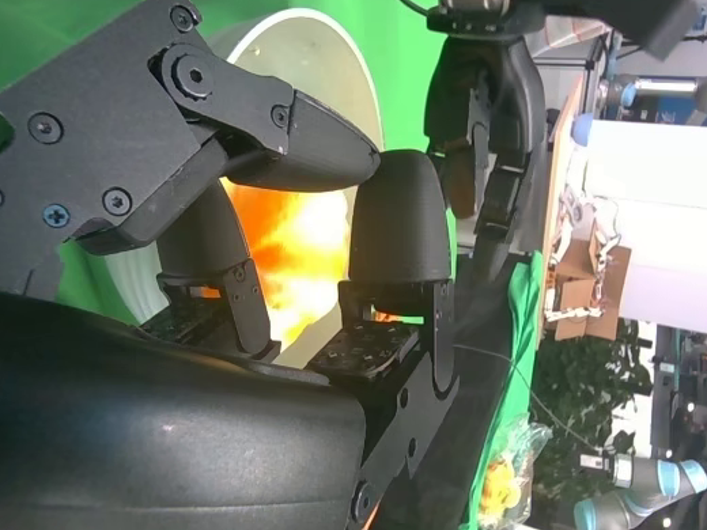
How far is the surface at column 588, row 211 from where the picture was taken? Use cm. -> 221.0 cm
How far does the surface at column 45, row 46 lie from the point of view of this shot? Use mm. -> 262 mm
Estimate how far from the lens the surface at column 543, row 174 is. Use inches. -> 83.9 in
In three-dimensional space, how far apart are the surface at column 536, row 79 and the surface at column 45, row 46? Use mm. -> 296 mm
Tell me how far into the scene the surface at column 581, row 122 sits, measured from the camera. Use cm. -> 208.4 cm
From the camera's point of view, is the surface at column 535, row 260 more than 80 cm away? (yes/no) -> Yes
